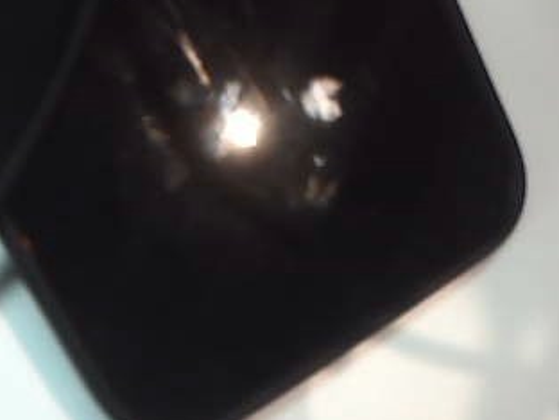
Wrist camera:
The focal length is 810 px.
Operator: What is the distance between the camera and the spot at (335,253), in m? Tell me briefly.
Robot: Relative to the camera, the spot at (335,253) sits at a depth of 0.13m.
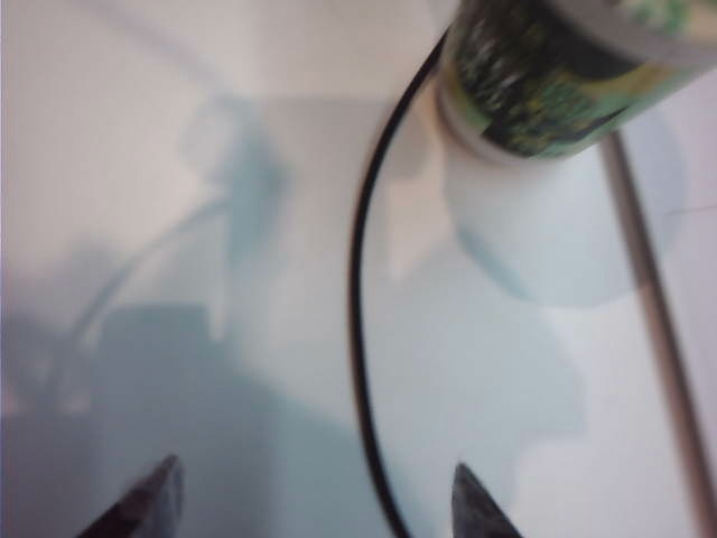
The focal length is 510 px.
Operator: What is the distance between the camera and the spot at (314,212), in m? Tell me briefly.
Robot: Relative to the camera, the spot at (314,212) sits at a depth of 0.18m.
